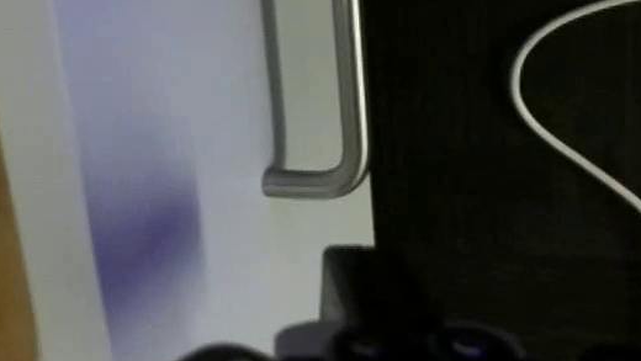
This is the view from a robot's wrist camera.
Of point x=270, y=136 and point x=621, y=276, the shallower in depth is point x=270, y=136.
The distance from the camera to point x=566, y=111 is 96.3 centimetres.
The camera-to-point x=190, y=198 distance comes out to 21.4 centimetres.
